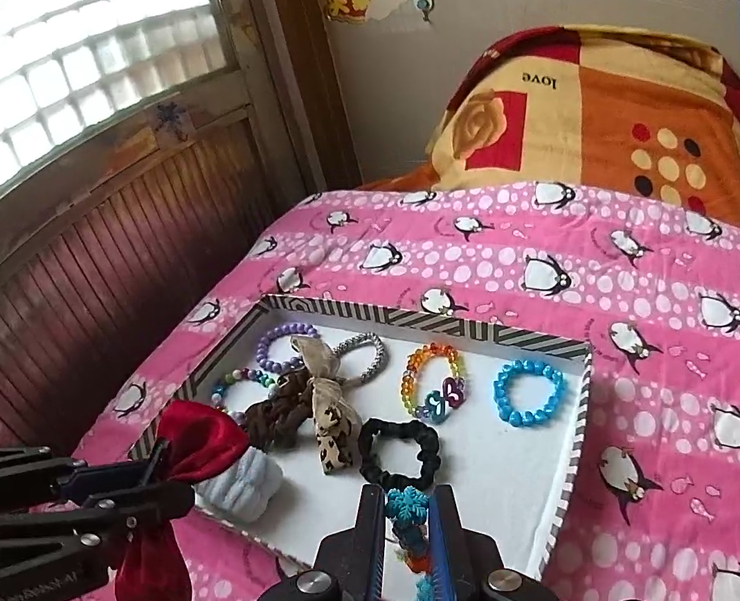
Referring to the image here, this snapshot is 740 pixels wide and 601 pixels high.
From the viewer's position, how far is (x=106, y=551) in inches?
4.31

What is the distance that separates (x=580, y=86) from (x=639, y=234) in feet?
0.925

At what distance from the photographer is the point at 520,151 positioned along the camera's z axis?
0.550m

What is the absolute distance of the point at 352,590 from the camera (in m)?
0.065

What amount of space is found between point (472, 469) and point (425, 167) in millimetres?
574

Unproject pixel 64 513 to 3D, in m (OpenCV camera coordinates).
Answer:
(-0.118, 0.071, 0.116)

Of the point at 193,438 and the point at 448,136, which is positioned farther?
the point at 448,136

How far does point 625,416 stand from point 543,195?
30.8 centimetres

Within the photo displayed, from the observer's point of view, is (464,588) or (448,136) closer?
(464,588)

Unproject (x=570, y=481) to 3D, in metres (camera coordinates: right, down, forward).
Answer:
(0.118, 0.102, 0.213)

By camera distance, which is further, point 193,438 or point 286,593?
point 193,438

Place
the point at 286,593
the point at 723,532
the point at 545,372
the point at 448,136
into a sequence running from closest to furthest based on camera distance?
the point at 286,593, the point at 723,532, the point at 545,372, the point at 448,136

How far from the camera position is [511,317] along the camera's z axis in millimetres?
393

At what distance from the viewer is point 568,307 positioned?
387 mm

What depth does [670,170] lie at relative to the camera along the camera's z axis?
0.457 m

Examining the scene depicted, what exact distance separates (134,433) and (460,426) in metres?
0.321

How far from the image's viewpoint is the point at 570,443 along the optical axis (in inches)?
10.24

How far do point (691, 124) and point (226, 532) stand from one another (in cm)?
74.7

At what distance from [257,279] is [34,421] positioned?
0.371 metres

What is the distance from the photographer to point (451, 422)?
30.9cm

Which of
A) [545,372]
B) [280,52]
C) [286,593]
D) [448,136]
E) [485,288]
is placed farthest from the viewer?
[280,52]

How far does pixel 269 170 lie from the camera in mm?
799

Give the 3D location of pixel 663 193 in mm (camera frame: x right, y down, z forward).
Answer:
(370, -160, 450)
